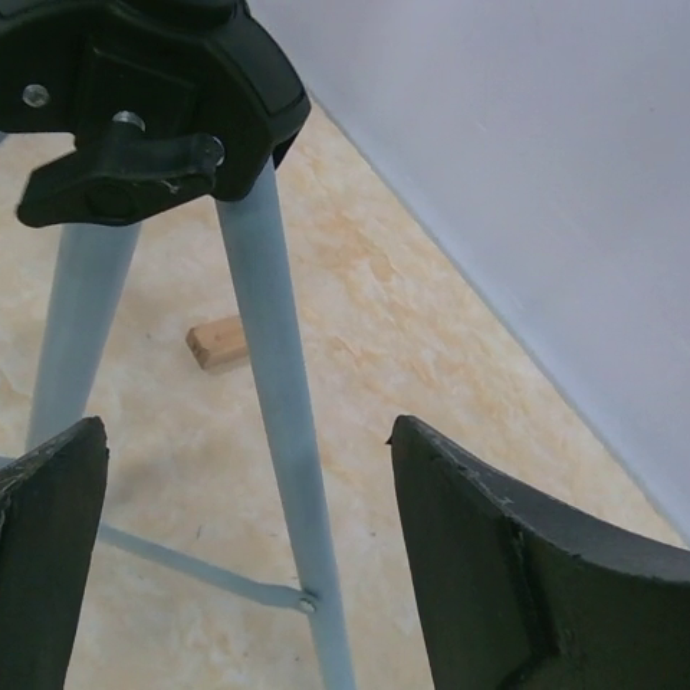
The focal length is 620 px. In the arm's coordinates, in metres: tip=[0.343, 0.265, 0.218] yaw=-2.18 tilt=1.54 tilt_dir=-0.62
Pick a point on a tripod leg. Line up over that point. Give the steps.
Tripod leg: at (250, 219)
Where the gripper would land: (92, 635)
Gap right in the picture: about -0.016 m (measured in the arm's xy plane; from this camera angle, the point appears right of the landing spot)
Gap up in the picture: about 0.025 m
Picture right, in the arm's axes = (cos(yaw), sin(yaw)) = (cos(-2.18), sin(-2.18)) = (-0.572, -0.820)
Picture up, in the arm's axes = (-sin(yaw), cos(yaw)) = (0.820, -0.572)
Move = gap right * picture right + gap up * picture up = -0.016 * (-0.572, -0.820) + 0.025 * (0.820, -0.572) = (0.030, -0.001) m
New position = tip + move = (0.343, 0.265) + (0.030, -0.001) = (0.373, 0.264) m
Length of the move = sqrt(0.030^2 + (-0.001)^2) = 0.030 m
Lined up before moving (within 0.02 m)? 0.030 >= 0.02, so no
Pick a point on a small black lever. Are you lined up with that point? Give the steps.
Small black lever: at (128, 176)
Where the gripper would land: (92, 635)
Gap right in the picture: about -0.044 m (measured in the arm's xy plane; from this camera angle, the point appears right of the landing spot)
Gap up in the picture: about 0.009 m
Picture right, in the arm's axes = (cos(yaw), sin(yaw)) = (cos(-2.18), sin(-2.18)) = (-0.572, -0.820)
Picture up, in the arm's axes = (-sin(yaw), cos(yaw)) = (0.820, -0.572)
Move = gap right * picture right + gap up * picture up = -0.044 * (-0.572, -0.820) + 0.009 * (0.820, -0.572) = (0.033, 0.031) m
New position = tip + move = (0.343, 0.265) + (0.033, 0.031) = (0.376, 0.296) m
Length of the move = sqrt(0.033^2 + 0.031^2) = 0.045 m
Lined up (within 0.02 m)? 0.045 >= 0.02, so no
